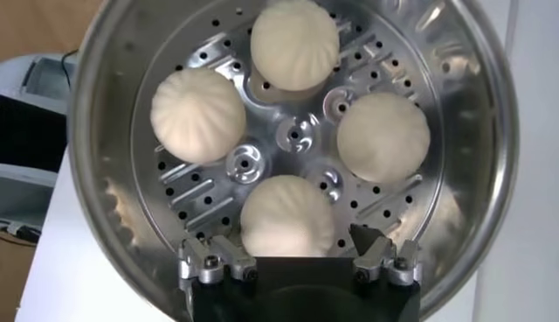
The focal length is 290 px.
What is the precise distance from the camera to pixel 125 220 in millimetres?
195

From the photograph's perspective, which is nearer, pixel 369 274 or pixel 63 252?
pixel 369 274

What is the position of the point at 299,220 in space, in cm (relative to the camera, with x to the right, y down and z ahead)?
(1.3, 4.7, 23.2)

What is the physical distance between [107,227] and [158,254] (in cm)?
6.0

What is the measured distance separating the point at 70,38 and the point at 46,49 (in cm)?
9.6

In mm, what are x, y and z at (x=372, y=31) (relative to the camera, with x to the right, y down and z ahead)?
(83, -120, 262)

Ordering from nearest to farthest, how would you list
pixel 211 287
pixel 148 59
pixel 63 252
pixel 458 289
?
pixel 211 287 < pixel 458 289 < pixel 148 59 < pixel 63 252

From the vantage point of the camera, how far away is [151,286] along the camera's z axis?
0.18 meters

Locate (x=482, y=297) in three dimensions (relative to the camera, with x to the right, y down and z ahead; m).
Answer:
(0.279, 0.189, 0.396)

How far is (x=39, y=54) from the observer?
2.959ft

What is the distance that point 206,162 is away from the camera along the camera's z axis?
0.23 metres

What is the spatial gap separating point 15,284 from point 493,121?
136.7 centimetres

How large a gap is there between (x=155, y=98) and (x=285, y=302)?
171 mm

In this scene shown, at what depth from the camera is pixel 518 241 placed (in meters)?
0.37

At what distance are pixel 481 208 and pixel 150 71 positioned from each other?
278 mm

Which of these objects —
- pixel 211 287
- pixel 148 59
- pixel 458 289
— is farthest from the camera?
pixel 148 59

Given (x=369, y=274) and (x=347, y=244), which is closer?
(x=369, y=274)

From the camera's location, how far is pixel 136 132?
0.24m

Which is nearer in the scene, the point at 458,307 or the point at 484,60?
the point at 484,60

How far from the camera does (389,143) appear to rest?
0.706 ft

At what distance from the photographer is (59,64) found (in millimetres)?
908

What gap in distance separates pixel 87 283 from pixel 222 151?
11.89 inches

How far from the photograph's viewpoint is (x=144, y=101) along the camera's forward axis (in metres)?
0.25
